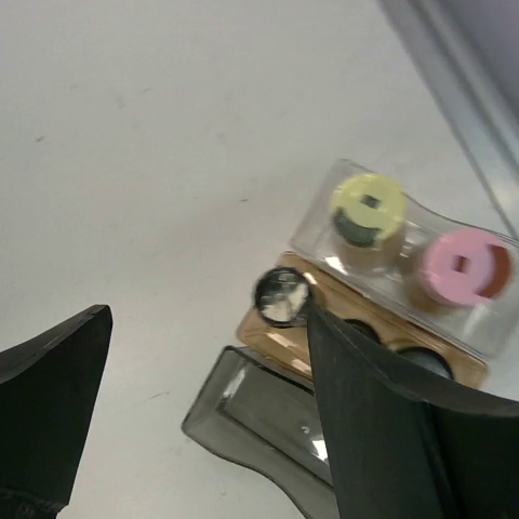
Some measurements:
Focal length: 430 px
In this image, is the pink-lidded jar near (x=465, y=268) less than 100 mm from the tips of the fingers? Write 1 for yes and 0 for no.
0

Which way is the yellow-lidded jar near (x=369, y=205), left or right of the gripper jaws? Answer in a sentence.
To reach the yellow-lidded jar near (x=369, y=205), the hand has to go right.

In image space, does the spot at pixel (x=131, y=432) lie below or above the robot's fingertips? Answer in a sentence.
In the frame, the spot at pixel (x=131, y=432) is below the robot's fingertips.

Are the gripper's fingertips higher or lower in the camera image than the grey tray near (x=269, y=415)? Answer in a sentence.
In the camera image, the gripper's fingertips appear higher than the grey tray near (x=269, y=415).

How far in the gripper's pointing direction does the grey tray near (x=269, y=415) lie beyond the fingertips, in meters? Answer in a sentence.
Ignoring sideways offset, the grey tray near (x=269, y=415) is ahead of the fingertips along the tool axis by 0.055 m.

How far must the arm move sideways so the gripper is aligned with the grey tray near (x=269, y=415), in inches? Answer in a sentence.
I need to move sideways to line up with the grey tray near (x=269, y=415), and the move is 1.8 in right.

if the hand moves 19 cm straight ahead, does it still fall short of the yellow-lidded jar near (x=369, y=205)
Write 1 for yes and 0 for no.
0

